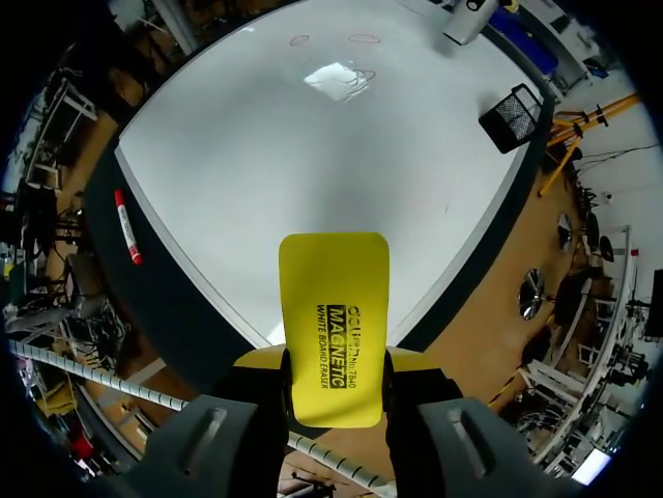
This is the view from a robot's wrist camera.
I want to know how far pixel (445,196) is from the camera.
0.25 m
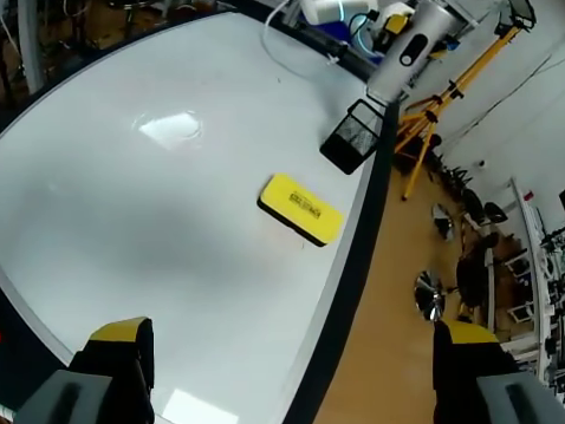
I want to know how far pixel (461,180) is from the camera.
2.36 m
